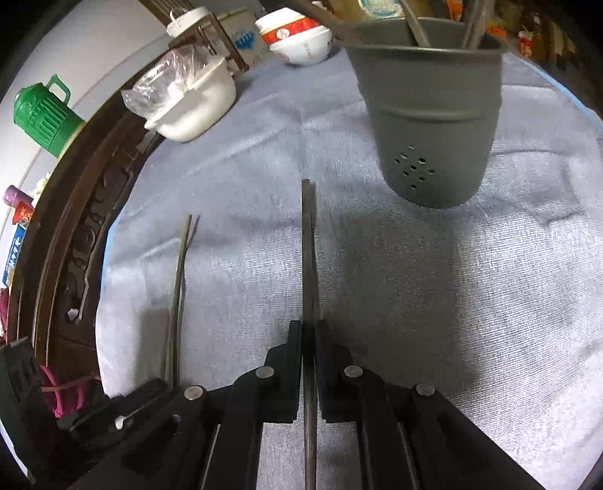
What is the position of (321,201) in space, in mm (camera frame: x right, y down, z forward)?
(11, -45, 159)

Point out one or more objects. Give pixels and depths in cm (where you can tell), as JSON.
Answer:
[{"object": "green jug", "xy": [43, 113]}, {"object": "grey perforated utensil holder", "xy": [434, 113], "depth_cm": 6.6}]

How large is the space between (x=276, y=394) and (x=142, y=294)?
232mm

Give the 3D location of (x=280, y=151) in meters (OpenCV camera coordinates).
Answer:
(-0.023, -0.109, 0.202)

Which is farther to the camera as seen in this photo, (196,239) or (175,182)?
(175,182)

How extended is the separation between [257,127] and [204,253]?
0.166 m

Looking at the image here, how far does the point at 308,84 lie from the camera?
0.244 metres

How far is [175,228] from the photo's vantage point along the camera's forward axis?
0.231 m

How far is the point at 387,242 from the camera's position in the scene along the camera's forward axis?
0.130 m

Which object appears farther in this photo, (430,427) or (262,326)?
(262,326)

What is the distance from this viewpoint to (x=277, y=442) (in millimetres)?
112

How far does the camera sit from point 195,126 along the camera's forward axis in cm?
29.4

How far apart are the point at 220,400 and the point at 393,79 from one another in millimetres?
132

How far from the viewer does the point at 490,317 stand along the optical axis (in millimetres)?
92

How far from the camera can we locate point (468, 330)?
0.312ft

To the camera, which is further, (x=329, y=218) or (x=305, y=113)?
(x=305, y=113)

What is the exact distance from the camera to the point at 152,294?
209 mm

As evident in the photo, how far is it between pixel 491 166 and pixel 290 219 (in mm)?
158
